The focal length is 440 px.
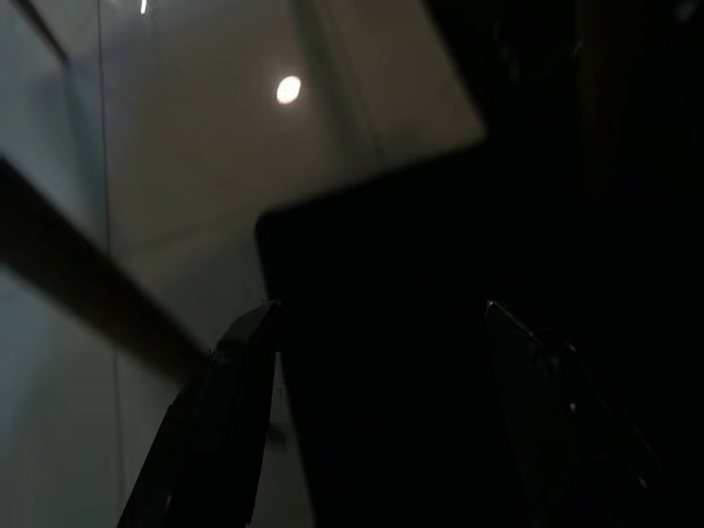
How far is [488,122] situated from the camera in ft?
2.803

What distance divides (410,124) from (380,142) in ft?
0.235

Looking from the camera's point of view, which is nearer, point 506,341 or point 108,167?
point 506,341

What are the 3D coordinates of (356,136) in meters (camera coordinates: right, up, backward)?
(-0.001, 0.268, -0.910)

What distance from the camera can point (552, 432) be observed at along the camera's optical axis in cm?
7.5

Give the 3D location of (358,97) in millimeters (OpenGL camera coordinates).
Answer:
(1, 365, -949)

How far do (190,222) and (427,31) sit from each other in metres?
0.661

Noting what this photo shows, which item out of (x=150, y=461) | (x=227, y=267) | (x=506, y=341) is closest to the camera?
(x=150, y=461)

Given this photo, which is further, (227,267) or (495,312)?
(227,267)

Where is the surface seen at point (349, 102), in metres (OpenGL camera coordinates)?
(-0.018, 0.353, -0.948)

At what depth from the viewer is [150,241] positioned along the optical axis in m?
0.919

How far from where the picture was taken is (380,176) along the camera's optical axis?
863 millimetres

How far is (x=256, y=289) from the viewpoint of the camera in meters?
0.828

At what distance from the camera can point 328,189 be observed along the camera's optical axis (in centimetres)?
87.6

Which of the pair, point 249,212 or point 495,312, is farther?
point 249,212

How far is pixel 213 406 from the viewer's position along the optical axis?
7.3cm

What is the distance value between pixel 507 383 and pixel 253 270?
78.3 centimetres

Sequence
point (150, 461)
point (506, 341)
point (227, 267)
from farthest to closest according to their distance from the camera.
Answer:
point (227, 267) > point (506, 341) > point (150, 461)

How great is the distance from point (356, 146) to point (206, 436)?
0.876m

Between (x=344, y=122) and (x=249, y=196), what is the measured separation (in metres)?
0.254

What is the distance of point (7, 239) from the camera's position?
0.243 metres

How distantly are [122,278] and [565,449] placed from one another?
1.081ft

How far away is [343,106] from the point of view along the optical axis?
3.112 feet
